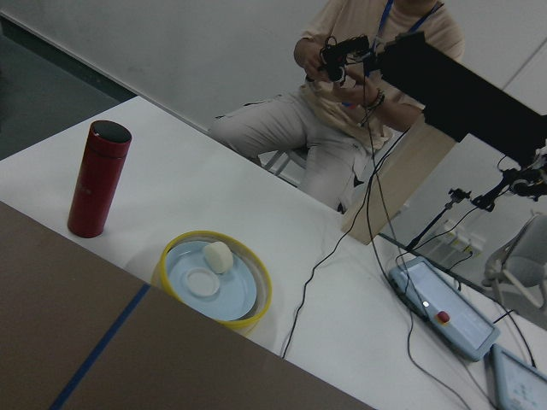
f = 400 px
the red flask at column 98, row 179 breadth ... 6 centimeters.
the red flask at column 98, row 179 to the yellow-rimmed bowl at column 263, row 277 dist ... 35 centimeters.
